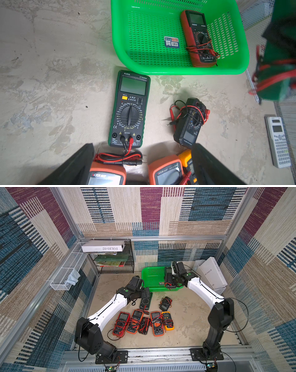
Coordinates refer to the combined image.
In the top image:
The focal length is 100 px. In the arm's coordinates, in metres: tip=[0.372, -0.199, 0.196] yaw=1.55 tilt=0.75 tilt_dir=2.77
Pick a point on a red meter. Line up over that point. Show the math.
Red meter: at (198, 38)
Where the gripper would land: (124, 128)
Offset right in the picture ≈ 0.218 m
Offset up in the picture ≈ 0.251 m
Picture right, in the arm's axes = (cos(yaw), sin(yaw)) = (cos(1.55), sin(1.55)) = (0.021, 1.000)
Picture up, in the arm's axes = (-sin(yaw), cos(yaw)) = (-1.000, 0.021)
Move = offset right × picture right + offset up × picture up = 0.218 × (0.021, 1.000) + 0.251 × (-1.000, 0.021) = (-0.246, 0.223) m
New position = tip + move = (0.372, -0.199) + (-0.246, 0.223) = (0.126, 0.024) m
Distance to move = √((-0.246)² + 0.223²) = 0.332 m
Lined up already (within 0.02 m)? 0.332 ≥ 0.02, so no
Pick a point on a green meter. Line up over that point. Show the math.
Green meter: at (129, 109)
Where the gripper would land: (124, 128)
Offset right in the picture ≈ 0.011 m
Offset up in the picture ≈ 0.041 m
Picture right, in the arm's axes = (cos(yaw), sin(yaw)) = (cos(1.55), sin(1.55)) = (0.021, 1.000)
Picture up, in the arm's axes = (-sin(yaw), cos(yaw)) = (-1.000, 0.021)
Move = offset right × picture right + offset up × picture up = 0.011 × (0.021, 1.000) + 0.041 × (-1.000, 0.021) = (-0.041, 0.012) m
New position = tip + move = (0.372, -0.199) + (-0.041, 0.012) = (0.331, -0.187) m
Distance to move = √((-0.041)² + 0.012²) = 0.043 m
Lined up already (within 0.02 m)? 0.043 ≥ 0.02, so no
